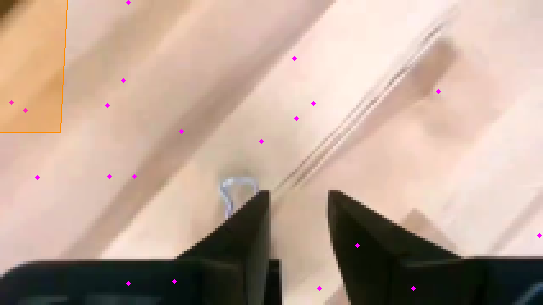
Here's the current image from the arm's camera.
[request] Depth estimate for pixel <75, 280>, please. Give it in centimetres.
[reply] 3.4
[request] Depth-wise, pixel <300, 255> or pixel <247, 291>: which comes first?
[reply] pixel <247, 291>
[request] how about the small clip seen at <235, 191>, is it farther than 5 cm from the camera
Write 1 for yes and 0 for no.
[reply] 1
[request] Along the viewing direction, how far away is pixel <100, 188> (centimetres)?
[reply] 11.5
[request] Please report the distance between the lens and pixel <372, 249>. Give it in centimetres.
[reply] 6.7
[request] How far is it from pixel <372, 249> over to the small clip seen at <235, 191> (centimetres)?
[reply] 6.4
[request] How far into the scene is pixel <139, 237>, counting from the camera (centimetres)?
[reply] 11.6
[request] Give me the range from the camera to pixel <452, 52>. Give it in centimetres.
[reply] 11.6
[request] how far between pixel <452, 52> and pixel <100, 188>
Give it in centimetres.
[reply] 16.0
